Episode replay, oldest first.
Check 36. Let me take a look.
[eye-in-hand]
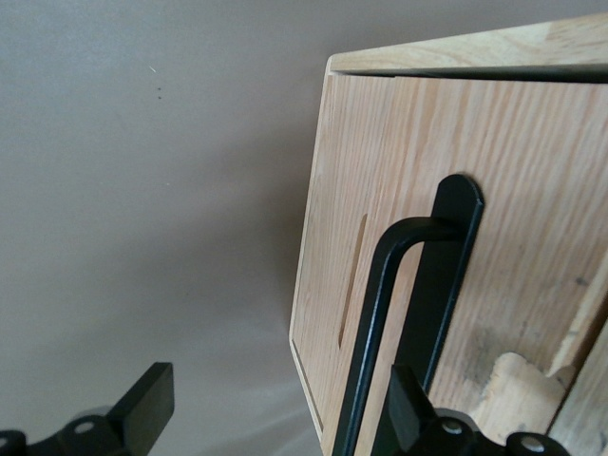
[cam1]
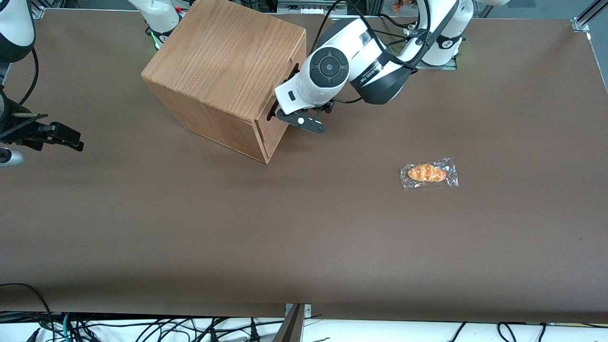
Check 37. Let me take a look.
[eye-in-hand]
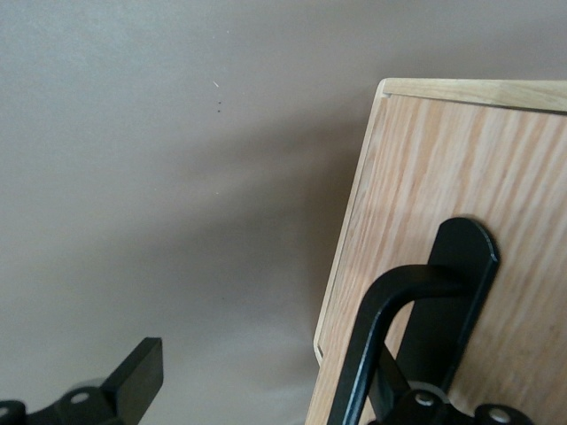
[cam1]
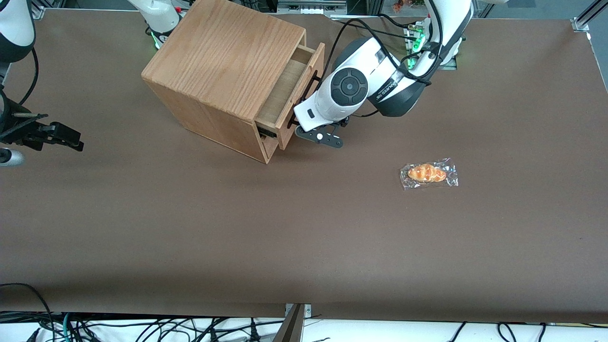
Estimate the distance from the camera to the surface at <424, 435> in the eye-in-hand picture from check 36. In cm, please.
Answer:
approximately 9.9 cm
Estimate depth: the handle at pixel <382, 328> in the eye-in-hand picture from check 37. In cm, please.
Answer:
approximately 13.1 cm
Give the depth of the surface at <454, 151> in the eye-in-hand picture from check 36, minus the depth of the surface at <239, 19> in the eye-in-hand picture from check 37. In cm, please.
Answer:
-13.0 cm
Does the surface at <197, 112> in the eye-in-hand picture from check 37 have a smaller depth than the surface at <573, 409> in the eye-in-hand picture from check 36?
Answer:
no
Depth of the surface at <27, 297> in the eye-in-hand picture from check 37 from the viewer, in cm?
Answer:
approximately 34.2 cm
